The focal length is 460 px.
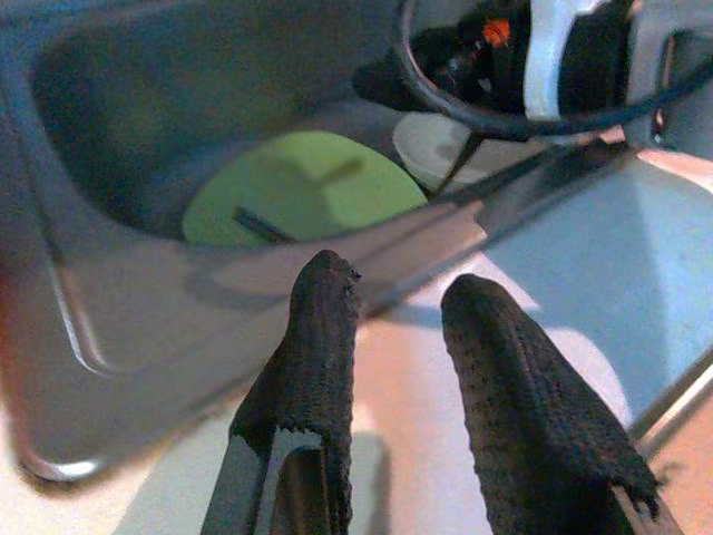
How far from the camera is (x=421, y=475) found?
120 millimetres

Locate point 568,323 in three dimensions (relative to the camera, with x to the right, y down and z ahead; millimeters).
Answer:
(71, 20, 154)

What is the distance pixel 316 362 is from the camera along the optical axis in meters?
0.068

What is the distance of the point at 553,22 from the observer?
0.161 metres

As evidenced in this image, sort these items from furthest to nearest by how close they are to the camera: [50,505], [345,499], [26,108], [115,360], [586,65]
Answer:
[26,108], [586,65], [115,360], [50,505], [345,499]

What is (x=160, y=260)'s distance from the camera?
169 millimetres

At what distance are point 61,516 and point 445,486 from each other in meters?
0.096

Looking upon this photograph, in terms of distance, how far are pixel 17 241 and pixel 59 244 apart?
1.9 centimetres

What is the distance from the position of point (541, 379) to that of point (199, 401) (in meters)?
0.099

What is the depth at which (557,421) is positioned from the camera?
61 millimetres

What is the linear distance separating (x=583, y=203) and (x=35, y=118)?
290mm

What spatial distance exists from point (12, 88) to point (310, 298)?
0.985ft

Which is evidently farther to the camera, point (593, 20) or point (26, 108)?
point (26, 108)

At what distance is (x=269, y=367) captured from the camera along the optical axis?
7.0cm

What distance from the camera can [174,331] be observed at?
0.146 metres

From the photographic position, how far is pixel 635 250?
176mm

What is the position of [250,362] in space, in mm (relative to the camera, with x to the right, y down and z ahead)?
(-34, 29, 137)

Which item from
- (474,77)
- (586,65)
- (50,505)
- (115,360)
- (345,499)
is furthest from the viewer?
(474,77)

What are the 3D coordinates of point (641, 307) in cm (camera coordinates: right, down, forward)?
(10.0, 1.4, 15.9)

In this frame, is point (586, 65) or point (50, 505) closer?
point (50, 505)

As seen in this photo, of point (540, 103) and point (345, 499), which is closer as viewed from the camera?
point (345, 499)

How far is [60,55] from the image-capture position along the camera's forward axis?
0.331m

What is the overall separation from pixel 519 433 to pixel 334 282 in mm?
42
